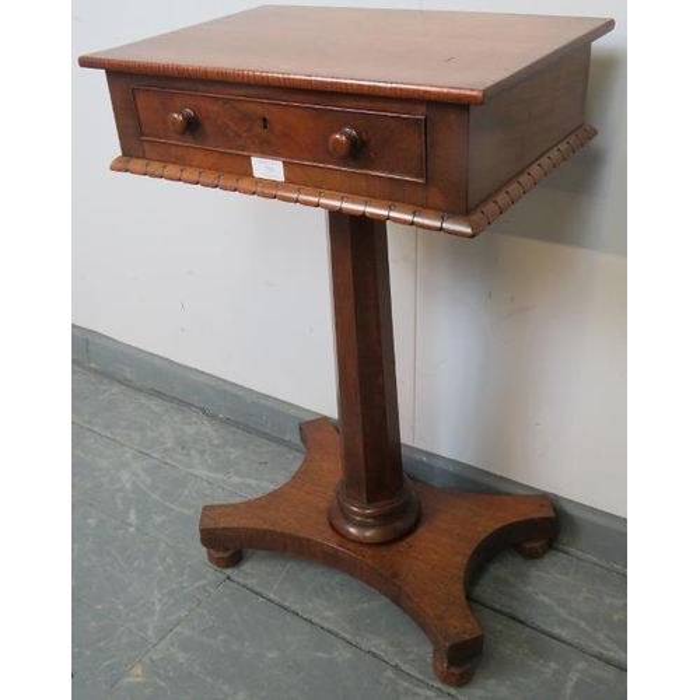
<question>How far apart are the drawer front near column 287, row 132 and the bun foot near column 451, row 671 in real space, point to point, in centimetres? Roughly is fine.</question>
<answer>69 cm.</answer>
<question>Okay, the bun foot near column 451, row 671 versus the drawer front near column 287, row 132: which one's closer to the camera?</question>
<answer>The drawer front.</answer>
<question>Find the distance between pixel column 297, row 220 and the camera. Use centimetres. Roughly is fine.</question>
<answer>183 cm.</answer>
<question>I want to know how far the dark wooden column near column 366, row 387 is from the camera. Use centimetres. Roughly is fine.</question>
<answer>160 cm.</answer>
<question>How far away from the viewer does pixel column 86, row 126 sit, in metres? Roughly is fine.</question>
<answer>2.04 m.</answer>
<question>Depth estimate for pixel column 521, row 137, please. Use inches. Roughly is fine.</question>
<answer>53 in.</answer>
